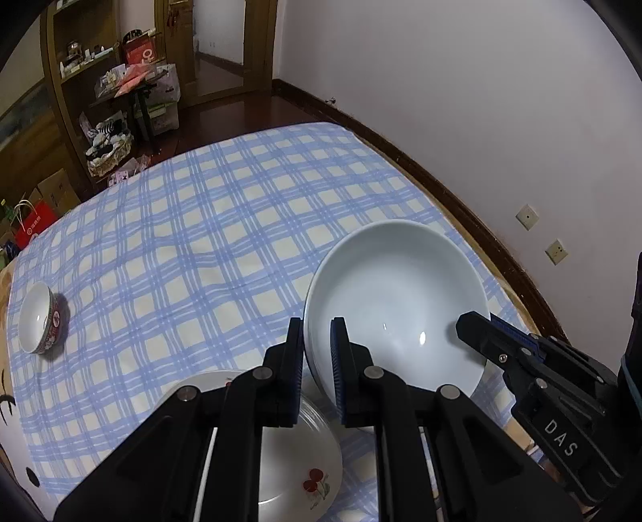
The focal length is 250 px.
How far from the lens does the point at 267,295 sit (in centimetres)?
27.8

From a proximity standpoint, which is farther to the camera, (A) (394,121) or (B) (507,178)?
(A) (394,121)

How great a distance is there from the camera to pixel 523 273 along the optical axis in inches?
32.77

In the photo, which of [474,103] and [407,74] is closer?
[474,103]

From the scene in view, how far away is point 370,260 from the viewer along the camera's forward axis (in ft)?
0.463

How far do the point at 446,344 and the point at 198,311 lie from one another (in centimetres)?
24.7

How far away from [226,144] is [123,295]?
338 mm

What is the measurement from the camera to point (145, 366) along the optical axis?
212 millimetres

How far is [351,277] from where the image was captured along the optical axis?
0.142m

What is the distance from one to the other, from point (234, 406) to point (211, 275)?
24.3 centimetres

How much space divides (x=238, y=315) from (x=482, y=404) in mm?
324

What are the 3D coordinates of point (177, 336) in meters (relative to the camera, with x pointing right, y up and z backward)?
(-0.158, -0.084, -0.236)

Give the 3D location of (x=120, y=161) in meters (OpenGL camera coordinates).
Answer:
(-1.000, 0.509, -0.879)

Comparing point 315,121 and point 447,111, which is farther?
point 315,121

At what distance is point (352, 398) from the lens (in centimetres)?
6.8

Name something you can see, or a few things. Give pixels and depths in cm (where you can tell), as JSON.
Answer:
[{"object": "large pale bowl", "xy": [395, 305], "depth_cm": 15.3}, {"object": "small red-patterned bowl", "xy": [40, 317]}, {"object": "red bag", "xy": [34, 225]}, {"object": "cherry-printed plate", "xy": [297, 474], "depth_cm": 17.3}, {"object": "blue-checked tablecloth", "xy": [193, 241], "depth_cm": 30.6}]

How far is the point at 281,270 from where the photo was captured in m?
0.297

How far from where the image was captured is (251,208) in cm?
34.3
